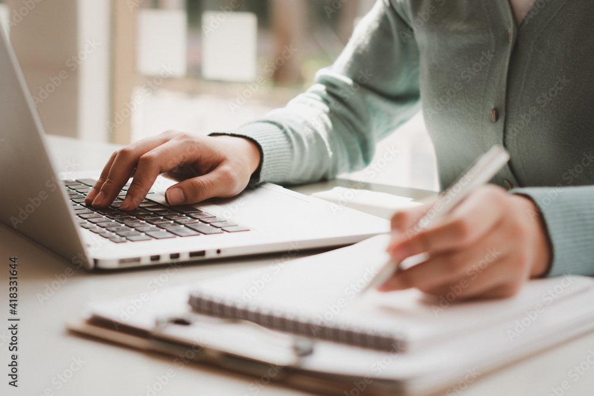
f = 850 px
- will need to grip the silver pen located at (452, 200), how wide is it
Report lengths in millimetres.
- about 10 millimetres
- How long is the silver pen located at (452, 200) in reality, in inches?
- about 4.7 inches
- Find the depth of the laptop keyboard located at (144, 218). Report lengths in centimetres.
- about 69.9 centimetres
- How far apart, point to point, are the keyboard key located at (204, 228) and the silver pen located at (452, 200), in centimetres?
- about 23.4 centimetres
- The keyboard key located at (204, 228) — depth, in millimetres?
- about 668 millimetres
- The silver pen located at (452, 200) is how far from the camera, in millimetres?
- about 505 millimetres
